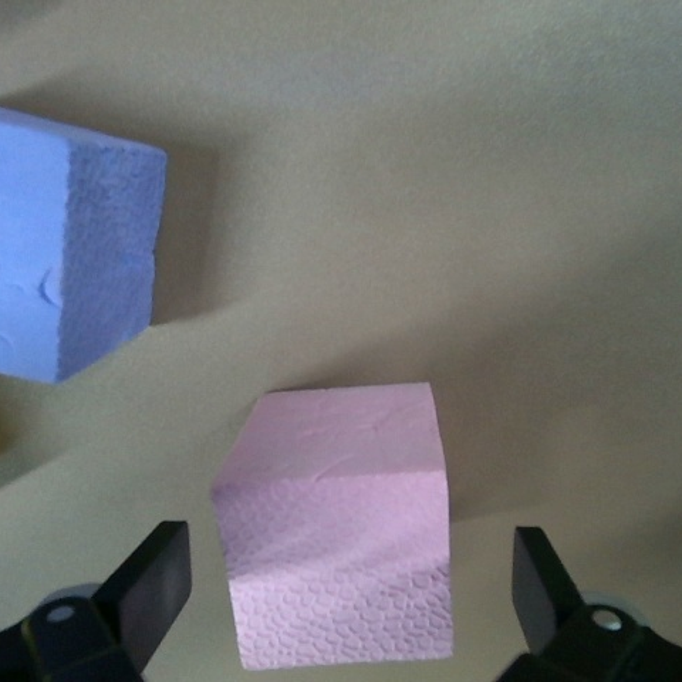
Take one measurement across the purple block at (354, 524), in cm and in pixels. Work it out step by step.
Actual size ~ 5.8 cm
Edges: (220, 533), (448, 519)
Apparent size = sqrt((448 - 220)**2 + (533 - 519)**2) = 228 px
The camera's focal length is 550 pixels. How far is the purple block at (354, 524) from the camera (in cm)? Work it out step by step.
Depth = focal length * actual size / apparent size = 550 * 5.8 / 228 = 14.0 cm
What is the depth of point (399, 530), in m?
0.138
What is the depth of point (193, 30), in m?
0.161
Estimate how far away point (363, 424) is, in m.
0.164
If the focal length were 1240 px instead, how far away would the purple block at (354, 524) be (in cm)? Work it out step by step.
Depth = focal length * actual size / apparent size = 1240 * 5.8 / 228 = 31.5 cm
